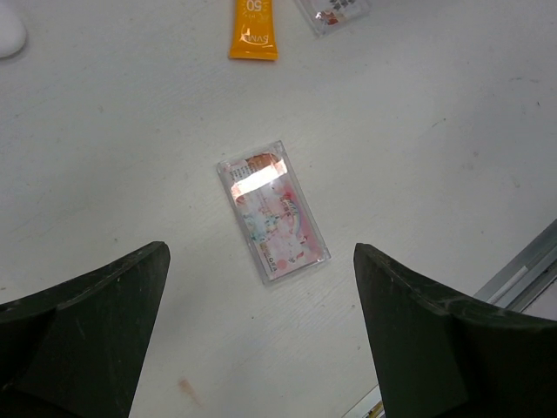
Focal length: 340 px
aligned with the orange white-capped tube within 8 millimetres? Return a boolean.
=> false
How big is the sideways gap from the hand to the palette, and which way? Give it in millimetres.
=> right: 5
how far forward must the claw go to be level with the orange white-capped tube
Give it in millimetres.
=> 252
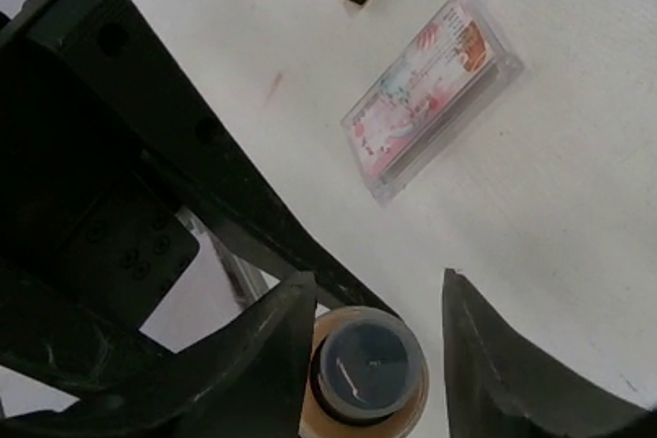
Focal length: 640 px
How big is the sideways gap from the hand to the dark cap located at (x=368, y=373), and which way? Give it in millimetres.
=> left: 2
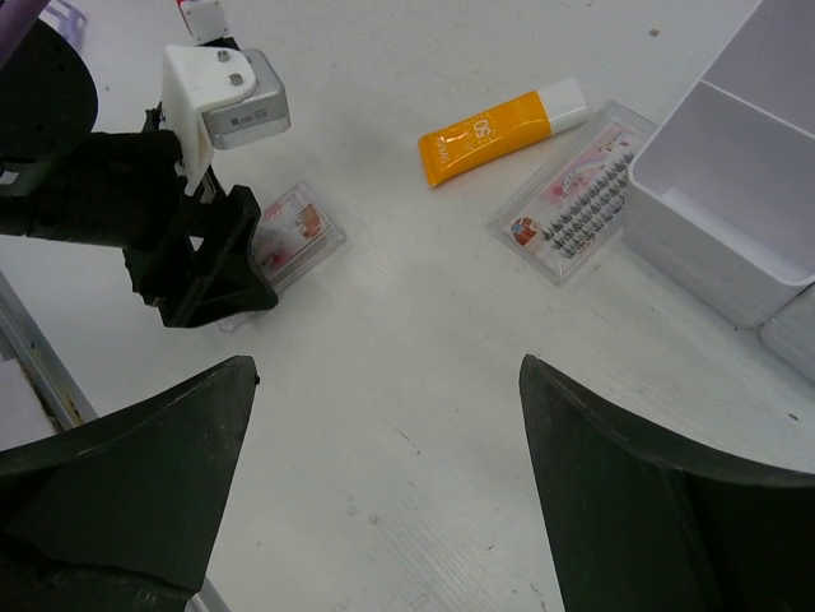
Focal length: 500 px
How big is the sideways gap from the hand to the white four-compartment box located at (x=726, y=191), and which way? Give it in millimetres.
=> right: 181
